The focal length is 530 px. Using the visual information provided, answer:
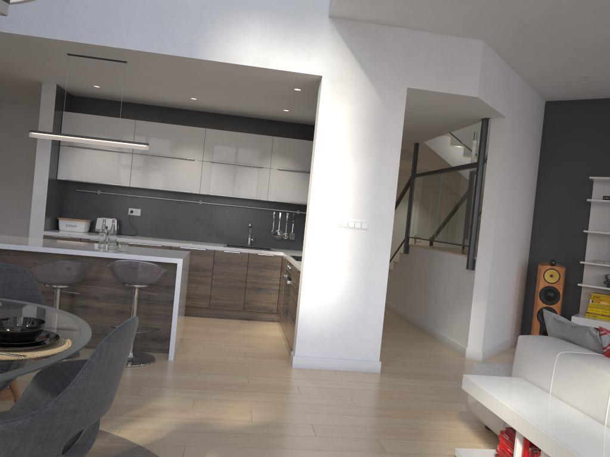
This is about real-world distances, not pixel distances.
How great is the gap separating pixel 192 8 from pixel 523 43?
2859 mm

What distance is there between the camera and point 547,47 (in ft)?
15.4

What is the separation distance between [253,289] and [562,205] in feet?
12.5

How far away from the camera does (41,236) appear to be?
591 centimetres

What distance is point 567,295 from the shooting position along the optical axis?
20.5 feet

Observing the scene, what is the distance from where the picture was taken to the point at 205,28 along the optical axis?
4.33 meters

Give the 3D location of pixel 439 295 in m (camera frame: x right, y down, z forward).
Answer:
(1.61, 0.80, 6.32)

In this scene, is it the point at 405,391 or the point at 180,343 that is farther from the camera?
the point at 180,343

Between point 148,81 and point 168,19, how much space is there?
115cm

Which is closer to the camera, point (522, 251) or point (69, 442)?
point (69, 442)

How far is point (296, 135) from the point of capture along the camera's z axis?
6.87 m

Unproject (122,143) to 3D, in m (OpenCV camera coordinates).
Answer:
(-1.61, -0.75, 4.65)

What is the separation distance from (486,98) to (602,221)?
7.79ft

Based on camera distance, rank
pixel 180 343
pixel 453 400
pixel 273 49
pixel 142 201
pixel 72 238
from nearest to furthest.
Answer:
pixel 453 400 → pixel 273 49 → pixel 180 343 → pixel 72 238 → pixel 142 201

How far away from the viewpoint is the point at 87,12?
13.8 feet

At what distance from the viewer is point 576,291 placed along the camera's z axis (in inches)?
244

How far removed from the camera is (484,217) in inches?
214

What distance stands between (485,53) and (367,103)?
1198 mm

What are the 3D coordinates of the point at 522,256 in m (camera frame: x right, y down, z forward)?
(2.59, 0.34, 6.29)

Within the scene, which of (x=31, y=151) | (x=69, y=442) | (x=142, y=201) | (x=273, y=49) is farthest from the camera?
(x=31, y=151)

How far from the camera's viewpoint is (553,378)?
108 inches

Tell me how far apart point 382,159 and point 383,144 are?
124mm
